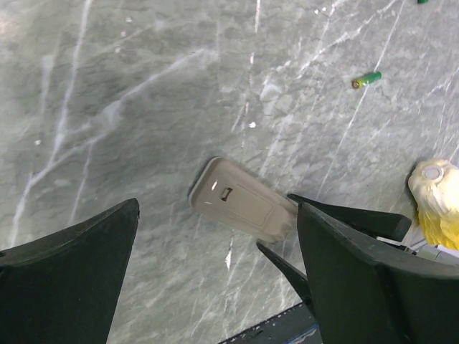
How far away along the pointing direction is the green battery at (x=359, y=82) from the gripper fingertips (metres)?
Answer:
Estimated 0.199 m.
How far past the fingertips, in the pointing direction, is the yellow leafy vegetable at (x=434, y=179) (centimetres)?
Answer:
Around 19.6 cm to go.
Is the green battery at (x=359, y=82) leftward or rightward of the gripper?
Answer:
Right, as far as I can tell.
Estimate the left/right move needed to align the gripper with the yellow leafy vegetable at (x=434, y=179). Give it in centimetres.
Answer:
Just about 32.9 cm right.
